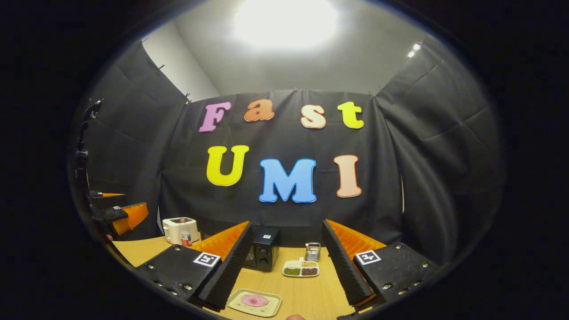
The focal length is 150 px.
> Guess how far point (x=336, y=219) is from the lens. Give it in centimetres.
73.6 centimeters
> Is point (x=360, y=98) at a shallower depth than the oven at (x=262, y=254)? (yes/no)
no
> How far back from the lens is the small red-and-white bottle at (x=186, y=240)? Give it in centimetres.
49.7 centimeters
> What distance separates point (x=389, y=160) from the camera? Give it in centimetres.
77.8 centimeters
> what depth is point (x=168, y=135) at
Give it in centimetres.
94.2 centimeters
